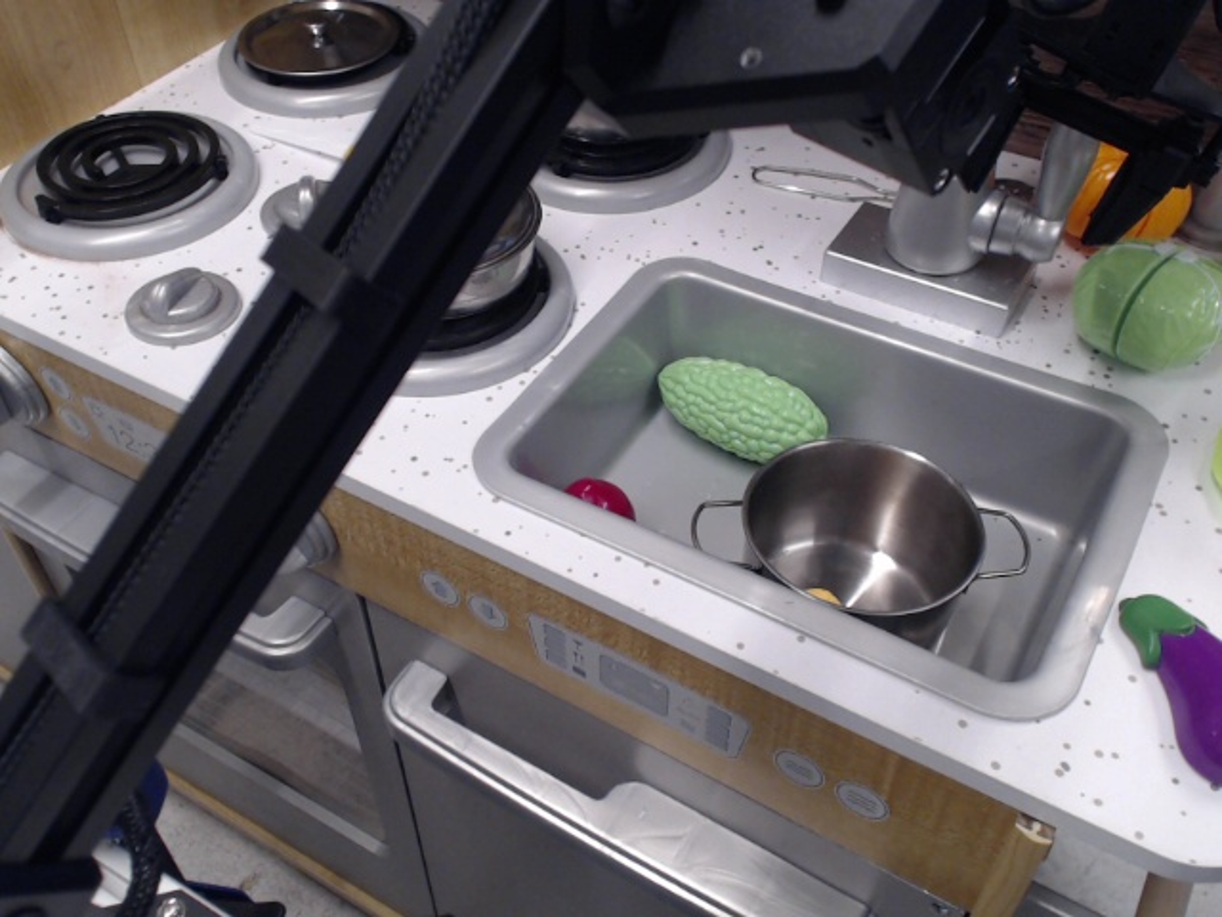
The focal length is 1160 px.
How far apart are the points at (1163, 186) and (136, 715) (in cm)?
40.1
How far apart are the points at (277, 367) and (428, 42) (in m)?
0.058
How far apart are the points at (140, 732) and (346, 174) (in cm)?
9.9
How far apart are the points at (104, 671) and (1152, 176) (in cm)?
40.2
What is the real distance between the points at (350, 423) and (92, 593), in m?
0.050
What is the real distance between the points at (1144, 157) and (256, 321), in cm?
36.7
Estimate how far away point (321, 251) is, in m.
0.187
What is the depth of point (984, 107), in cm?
21.1
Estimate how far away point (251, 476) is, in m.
0.184
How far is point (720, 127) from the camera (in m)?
0.192
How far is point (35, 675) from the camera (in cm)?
19.3
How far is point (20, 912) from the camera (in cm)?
19.1
